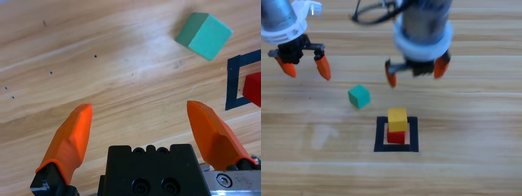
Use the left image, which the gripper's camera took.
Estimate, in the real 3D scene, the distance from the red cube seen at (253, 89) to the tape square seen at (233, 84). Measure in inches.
Looks like 1.2 inches.
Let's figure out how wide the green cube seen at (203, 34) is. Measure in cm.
5.6 centimetres
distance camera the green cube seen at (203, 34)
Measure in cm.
It's 18.1 centimetres away.
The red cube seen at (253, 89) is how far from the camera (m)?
0.255 metres.
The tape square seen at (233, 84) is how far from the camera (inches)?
Its depth is about 10.6 inches.
